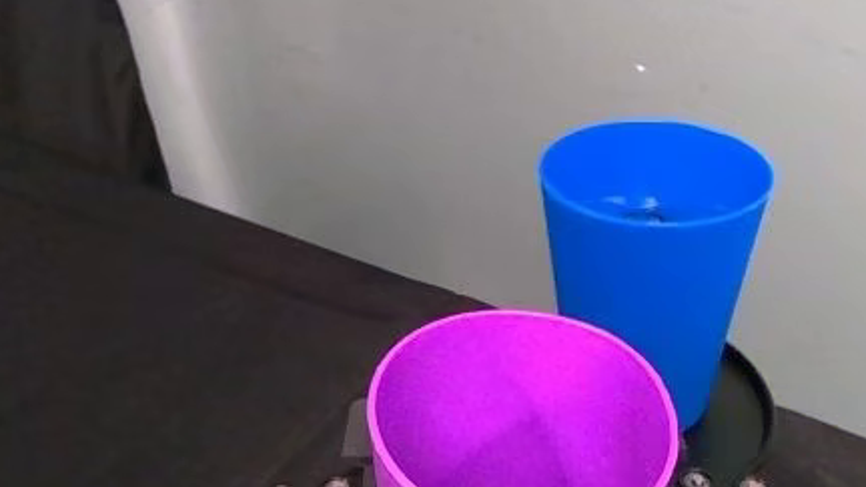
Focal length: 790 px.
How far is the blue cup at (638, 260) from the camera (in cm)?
21.0
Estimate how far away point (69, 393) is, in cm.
40.2
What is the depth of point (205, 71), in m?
0.965
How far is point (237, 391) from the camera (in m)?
0.397
